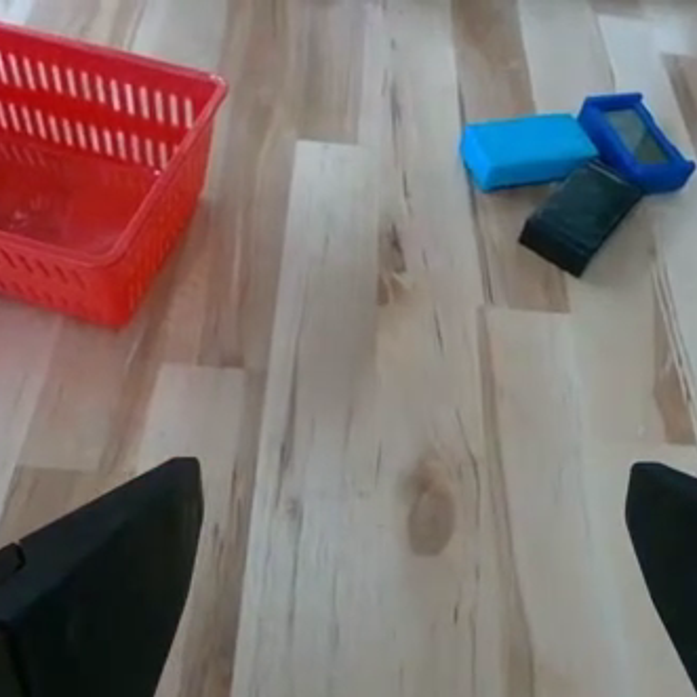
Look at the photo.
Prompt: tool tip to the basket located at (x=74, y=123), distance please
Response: It measures 29 centimetres.

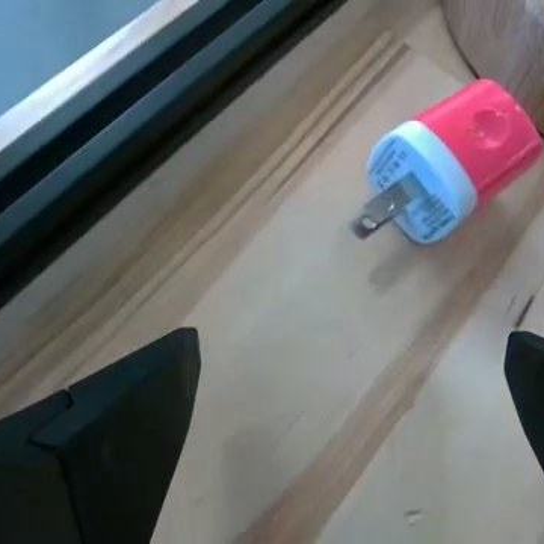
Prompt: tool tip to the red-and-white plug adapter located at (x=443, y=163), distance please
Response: It measures 5 centimetres.

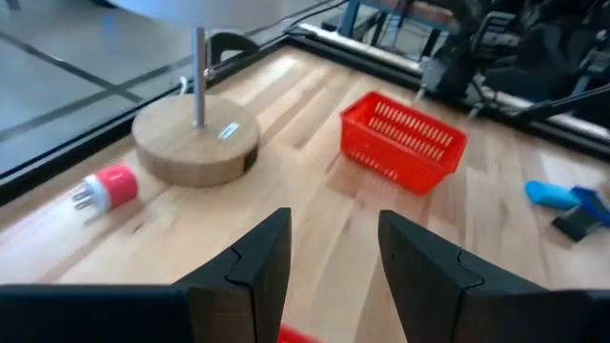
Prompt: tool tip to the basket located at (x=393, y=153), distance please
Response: It measures 29 centimetres.

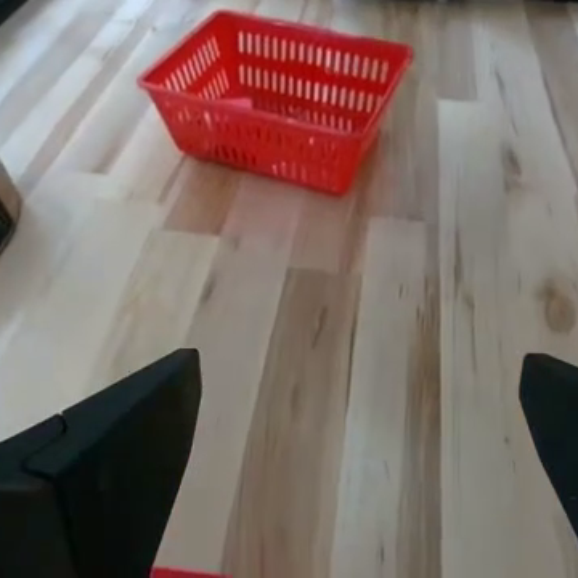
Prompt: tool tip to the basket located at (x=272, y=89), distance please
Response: It measures 35 centimetres.

